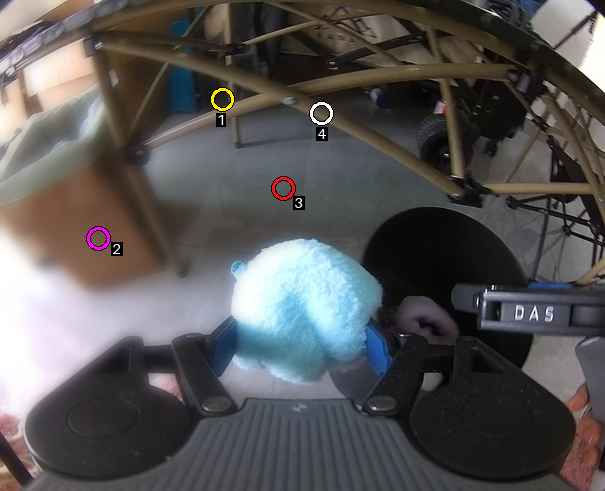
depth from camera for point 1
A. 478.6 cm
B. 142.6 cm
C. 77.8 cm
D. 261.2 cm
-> C
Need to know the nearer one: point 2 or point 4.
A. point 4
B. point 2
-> A
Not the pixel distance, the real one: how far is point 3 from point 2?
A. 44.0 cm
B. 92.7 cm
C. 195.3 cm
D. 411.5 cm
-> A
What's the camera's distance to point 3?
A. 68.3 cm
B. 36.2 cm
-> A
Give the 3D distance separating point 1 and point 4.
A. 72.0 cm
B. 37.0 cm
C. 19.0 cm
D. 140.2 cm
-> A
